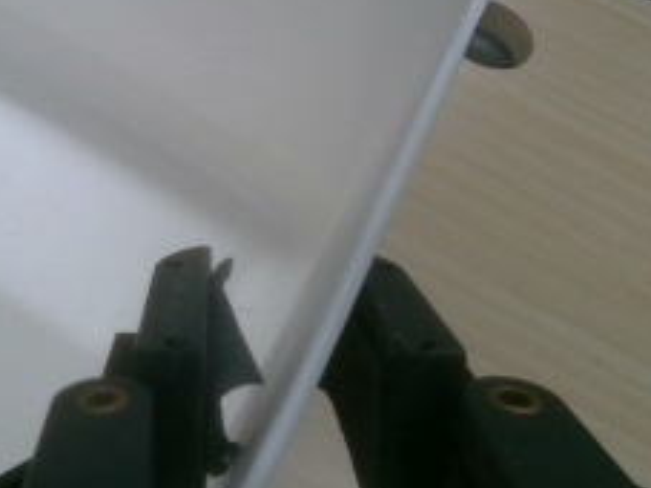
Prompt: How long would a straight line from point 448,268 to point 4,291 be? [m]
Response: Approximately 0.172 m

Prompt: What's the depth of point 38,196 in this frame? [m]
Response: Approximately 0.222 m

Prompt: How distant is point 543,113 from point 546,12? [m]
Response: Approximately 0.071 m

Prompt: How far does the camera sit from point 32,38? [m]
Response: Approximately 0.229 m

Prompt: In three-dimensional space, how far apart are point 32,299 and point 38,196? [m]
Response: Approximately 0.042 m

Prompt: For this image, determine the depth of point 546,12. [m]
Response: Approximately 0.354 m

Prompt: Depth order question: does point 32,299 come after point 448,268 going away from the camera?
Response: No

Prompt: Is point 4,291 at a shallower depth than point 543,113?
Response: Yes

